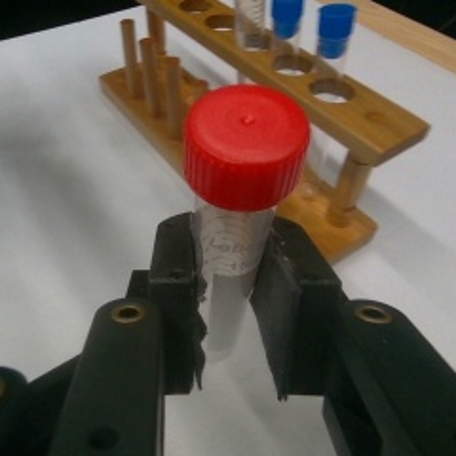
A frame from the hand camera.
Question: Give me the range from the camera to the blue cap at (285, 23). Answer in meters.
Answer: Approx. 0.200 m.

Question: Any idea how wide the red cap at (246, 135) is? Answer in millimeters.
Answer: Approx. 17 mm.

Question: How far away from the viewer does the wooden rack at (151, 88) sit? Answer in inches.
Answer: Approx. 11.4 in.

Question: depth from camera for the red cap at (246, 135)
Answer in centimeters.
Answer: Approx. 5.9 cm.

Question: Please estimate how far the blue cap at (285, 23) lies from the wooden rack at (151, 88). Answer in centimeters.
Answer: Approx. 11.4 cm.

